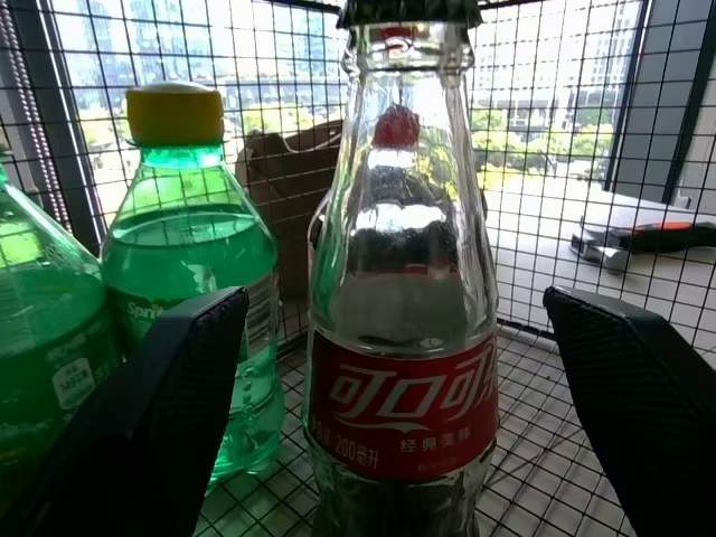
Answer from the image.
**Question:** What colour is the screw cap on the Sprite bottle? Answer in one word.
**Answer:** Yellow

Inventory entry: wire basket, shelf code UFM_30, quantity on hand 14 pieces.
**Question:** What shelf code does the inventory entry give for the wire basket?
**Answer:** The shelf code given is UFM_30.

**Question:** which of the surface at (204, 331) and the green plastic bottle at (196, 269) does the camera see from farther away
**Answer:** green plastic bottle at (196, 269)

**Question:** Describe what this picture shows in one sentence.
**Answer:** A glass bottle with a red label stands beside green plastic bottles in a black wire mesh basket, between two dark gripper fingers, with a bright window behind.

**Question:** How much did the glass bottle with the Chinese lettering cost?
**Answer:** The photo can't tell us what the bottle cost.

